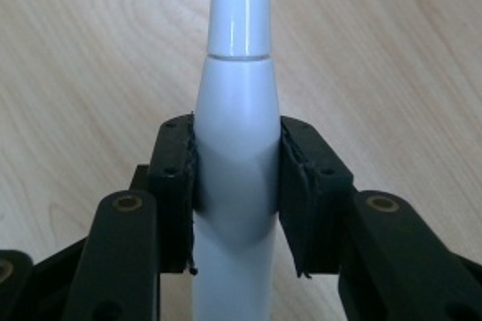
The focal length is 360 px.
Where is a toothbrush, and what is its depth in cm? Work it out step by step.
Pixel: (236, 114)
Opposite edges: (195, 122), (279, 122)
Size in the image = 279 - 195 = 84 px
Actual size ≈ 2.0 cm
Distance = focal length · actual size / size in the image = 360 · 2.0 / 84 = 8.6 cm
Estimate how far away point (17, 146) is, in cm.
18.9
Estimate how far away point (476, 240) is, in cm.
18.1
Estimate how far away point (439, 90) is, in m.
0.187
